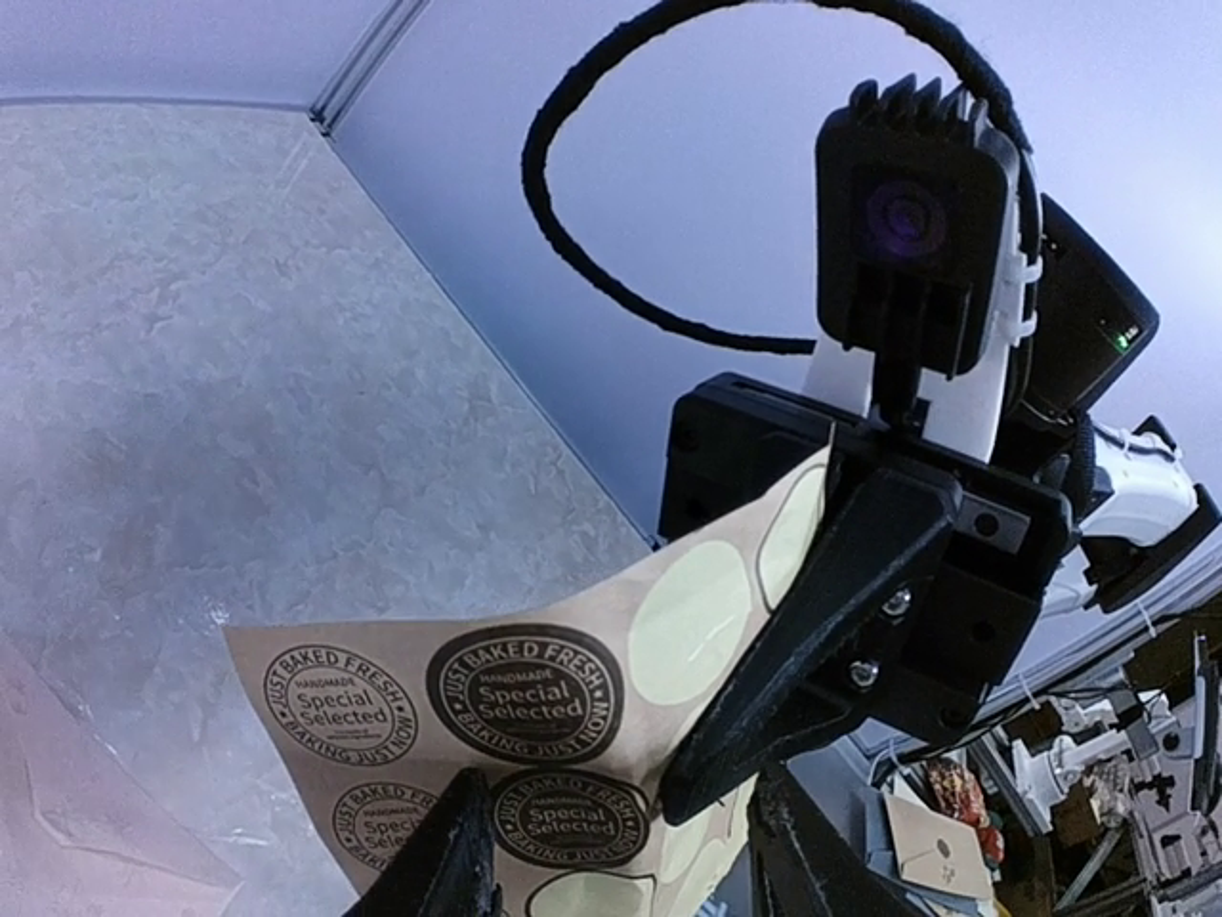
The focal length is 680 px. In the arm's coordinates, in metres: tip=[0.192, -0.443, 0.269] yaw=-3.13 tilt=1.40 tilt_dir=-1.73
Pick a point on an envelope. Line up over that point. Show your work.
Envelope: at (90, 849)
Going straight down, the gripper lands at: (621, 793)
Gap right in the picture ~ -0.062 m
Gap up in the picture ~ 0.004 m
Picture right, in the arm's axes = (cos(yaw), sin(yaw)) = (cos(-3.13), sin(-3.13)) = (-1.000, -0.012)
Picture up, in the arm's axes = (-sin(yaw), cos(yaw)) = (0.012, -1.000)
Move = gap right * picture right + gap up * picture up = -0.062 * (-1.000, -0.012) + 0.004 * (0.012, -1.000) = (0.062, -0.003) m
Target = tip + move = (0.192, -0.443) + (0.062, -0.003) = (0.254, -0.446) m
Distance to move = sqrt(0.062**2 + (-0.003)**2) = 0.062 m
Already lined up (within 0.02 m)? 0.062 >= 0.02, so no
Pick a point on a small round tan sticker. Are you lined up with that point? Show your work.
Small round tan sticker: at (333, 698)
Going straight down, the gripper lands at: (621, 793)
Gap right in the picture ~ -0.041 m
Gap up in the picture ~ 0.007 m
Picture right, in the arm's axes = (cos(yaw), sin(yaw)) = (cos(-3.13), sin(-3.13)) = (-1.000, -0.012)
Picture up, in the arm's axes = (-sin(yaw), cos(yaw)) = (0.012, -1.000)
Move = gap right * picture right + gap up * picture up = -0.041 * (-1.000, -0.012) + 0.007 * (0.012, -1.000) = (0.041, -0.007) m
Target = tip + move = (0.192, -0.443) + (0.041, -0.007) = (0.233, -0.450) m
Distance to move = sqrt(0.041**2 + (-0.007)**2) = 0.042 m
Lined up (within 0.02 m)? 0.042 >= 0.02, so no
